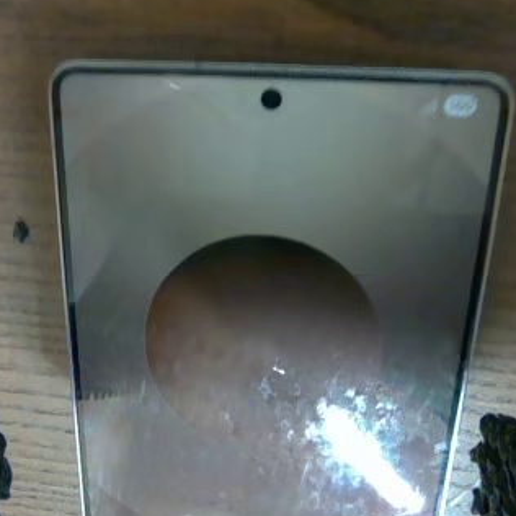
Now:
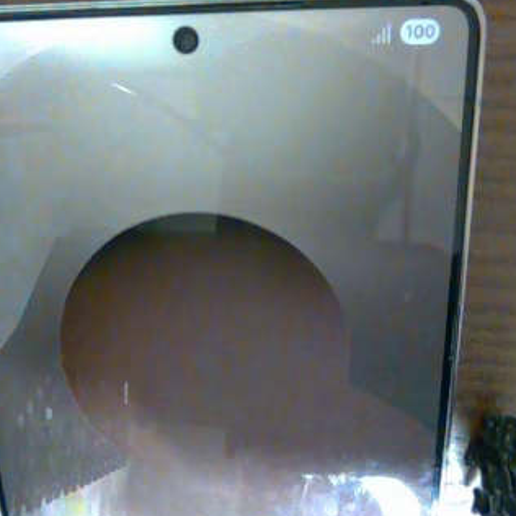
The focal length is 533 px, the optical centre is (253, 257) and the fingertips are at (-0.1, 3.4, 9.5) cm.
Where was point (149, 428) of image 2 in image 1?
[211, 404]
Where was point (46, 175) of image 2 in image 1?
[150, 194]
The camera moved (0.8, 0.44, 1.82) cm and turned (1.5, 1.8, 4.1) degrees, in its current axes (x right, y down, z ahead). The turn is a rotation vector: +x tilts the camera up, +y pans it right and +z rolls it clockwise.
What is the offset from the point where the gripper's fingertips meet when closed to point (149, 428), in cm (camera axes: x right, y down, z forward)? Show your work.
Match in image 1: (211, 404)
Lens distortion: small
Corrected for the turn = (211, 404) rotated by (-1.5, -1.8, -4.1) degrees = (205, 423)
Disparity in x = 205 - 149 = 56 px
Pixels from centre = 205 - 253 = -48 px
Depth = (focal length * move right - pixels from centre * move ahead) / disparity = (533 * 0.8 - (-48) * 1.82) / 56 = (426.4 - (-87.36)) / 56 = 513.76 / 56 = 9.2 cm
Right of the camera = (x - centre x) * depth / focal length = (149 - 253) * 9.2 / 533 = -1.8 cm
Down from the camera = (y - centre y) * depth / focal length = (428 - 257) * 9.2 / 533 = 3.0 cm
Offset = (right, down, depth) - fingertips = (-1.8, 3.0, 9.2) - (-0.1, 3.4, 9.5) = (-1.7, -0.4, -0.3) cm
Would closing now pinch that exact spot? yes
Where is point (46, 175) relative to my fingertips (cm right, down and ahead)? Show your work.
Match in image 1: (150, 194)
Lens distortion: small
Corrected for the turn = (150, 194) rotated by (-1.5, -1.8, -4.1) degrees = (129, 216)
Disparity in x = 129 - 46 = 83 px
Pixels from centre = 129 - 253 = -124 px
Depth = (focal length * move right - pixels from centre * move ahead) / disparity = (533 * 0.8 - (-124) * 1.82) / 83 = (426.4 - (-225.68)) / 83 = 652.08 / 83 = 7.9 cm
Right of the camera = (x - centre x) * depth / focal length = (46 - 253) * 7.9 / 533 = -3.1 cm
Down from the camera = (y - centre y) * depth / focal length = (175 - 257) * 7.9 / 533 = -1.2 cm
Offset = (right, down, depth) - fingertips = (-3.1, -1.2, 7.9) - (-0.1, 3.4, 9.5) = (-3.0, -4.6, -1.6) cm
Would closing now pinch that exact spot? no
